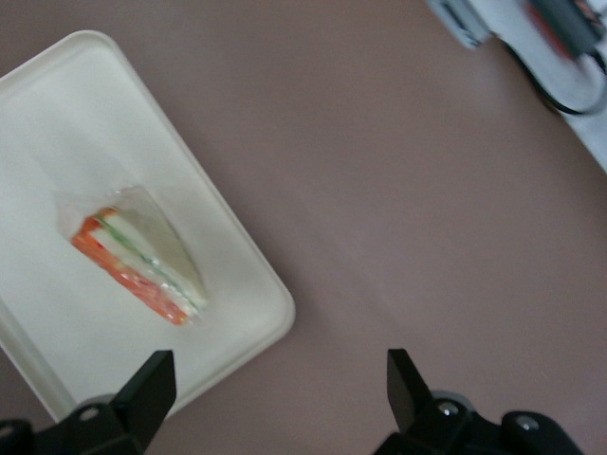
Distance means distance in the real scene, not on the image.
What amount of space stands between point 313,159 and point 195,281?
17.6 cm

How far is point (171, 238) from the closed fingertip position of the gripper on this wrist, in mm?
242

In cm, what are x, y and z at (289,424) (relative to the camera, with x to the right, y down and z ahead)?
(-1.9, 21.0, 38.9)

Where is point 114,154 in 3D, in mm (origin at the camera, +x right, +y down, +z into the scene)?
(-203, -78, 381)

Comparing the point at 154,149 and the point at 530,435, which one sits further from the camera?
the point at 154,149

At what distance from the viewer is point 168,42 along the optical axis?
1.276 ft

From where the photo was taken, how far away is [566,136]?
1.350ft

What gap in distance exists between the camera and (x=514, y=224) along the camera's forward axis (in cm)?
40.7

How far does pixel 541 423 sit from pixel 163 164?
1.246 ft

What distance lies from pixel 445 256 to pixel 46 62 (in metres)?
0.473

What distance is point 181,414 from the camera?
1.253 ft

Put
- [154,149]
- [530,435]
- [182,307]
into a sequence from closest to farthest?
[530,435] → [182,307] → [154,149]

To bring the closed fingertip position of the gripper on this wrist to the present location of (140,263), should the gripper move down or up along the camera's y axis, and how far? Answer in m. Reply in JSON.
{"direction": "up", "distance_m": 0.024}

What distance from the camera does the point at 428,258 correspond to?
0.401 meters

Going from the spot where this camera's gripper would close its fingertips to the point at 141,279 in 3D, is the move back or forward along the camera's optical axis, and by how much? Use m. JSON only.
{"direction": "forward", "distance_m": 0.154}

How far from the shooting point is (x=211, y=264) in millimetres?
385

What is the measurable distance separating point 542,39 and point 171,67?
39.8cm

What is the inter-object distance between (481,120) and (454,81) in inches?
2.07

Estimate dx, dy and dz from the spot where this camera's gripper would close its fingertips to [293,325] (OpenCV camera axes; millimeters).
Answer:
(-5, 51, 236)

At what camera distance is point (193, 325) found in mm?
382

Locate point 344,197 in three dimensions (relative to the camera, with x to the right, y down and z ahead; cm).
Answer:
(4.0, -3.3, 39.7)

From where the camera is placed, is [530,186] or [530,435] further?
[530,186]

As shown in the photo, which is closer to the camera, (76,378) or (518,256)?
(76,378)

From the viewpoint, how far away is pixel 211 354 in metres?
0.382

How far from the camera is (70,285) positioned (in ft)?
1.233

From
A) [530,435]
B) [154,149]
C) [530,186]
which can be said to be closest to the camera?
[530,435]

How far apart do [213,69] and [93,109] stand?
0.133m
